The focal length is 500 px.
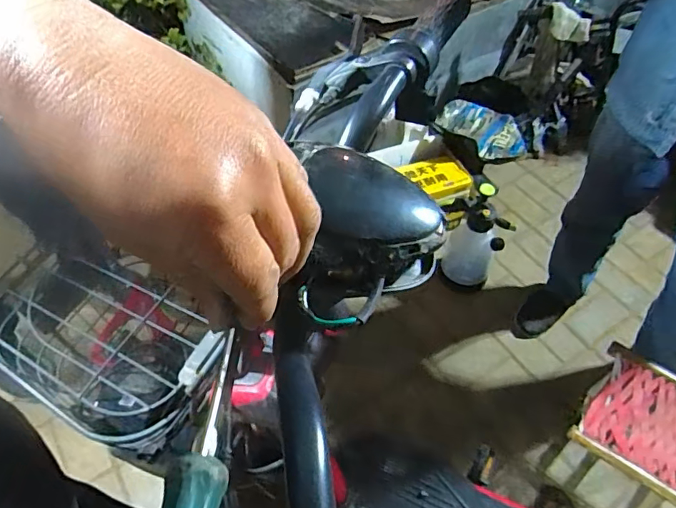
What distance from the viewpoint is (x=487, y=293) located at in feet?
4.664

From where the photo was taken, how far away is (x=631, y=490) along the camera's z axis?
1.077m

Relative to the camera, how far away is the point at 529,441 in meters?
1.177

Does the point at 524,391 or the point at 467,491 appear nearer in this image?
the point at 467,491

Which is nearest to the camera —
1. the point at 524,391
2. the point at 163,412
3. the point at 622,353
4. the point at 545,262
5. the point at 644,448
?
the point at 163,412

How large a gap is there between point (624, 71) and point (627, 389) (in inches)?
23.61

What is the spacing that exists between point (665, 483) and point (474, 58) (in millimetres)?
1367

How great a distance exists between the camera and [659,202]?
1.555 m

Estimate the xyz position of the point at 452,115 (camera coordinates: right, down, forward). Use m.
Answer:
(0.382, -0.461, 1.670)

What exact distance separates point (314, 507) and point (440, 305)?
1.210m

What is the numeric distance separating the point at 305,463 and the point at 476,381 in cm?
112.7

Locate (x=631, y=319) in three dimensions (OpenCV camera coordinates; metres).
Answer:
(0.791, 0.176, 1.352)

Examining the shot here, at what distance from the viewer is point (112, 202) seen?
161 mm

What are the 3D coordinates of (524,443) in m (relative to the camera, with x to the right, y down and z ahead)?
(0.436, 0.443, 1.175)

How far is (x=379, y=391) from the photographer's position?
1282 millimetres

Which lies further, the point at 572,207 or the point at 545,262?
the point at 545,262

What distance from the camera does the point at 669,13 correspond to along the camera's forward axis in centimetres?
73.5

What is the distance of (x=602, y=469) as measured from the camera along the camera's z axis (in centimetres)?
111.4

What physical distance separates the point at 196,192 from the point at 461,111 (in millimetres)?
1655

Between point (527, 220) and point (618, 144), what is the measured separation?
605mm

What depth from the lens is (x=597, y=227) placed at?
1086mm

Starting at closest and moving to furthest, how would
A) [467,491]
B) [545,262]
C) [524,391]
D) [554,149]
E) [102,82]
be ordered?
[102,82] → [467,491] → [524,391] → [545,262] → [554,149]

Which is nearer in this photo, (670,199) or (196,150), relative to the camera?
(196,150)
